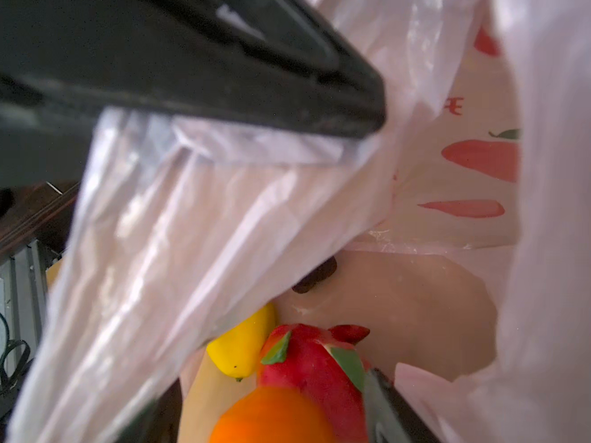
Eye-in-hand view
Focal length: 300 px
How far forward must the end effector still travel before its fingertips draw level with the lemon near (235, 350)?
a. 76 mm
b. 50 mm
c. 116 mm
c

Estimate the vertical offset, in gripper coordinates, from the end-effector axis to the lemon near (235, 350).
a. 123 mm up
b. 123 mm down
b

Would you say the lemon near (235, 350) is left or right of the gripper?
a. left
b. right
a

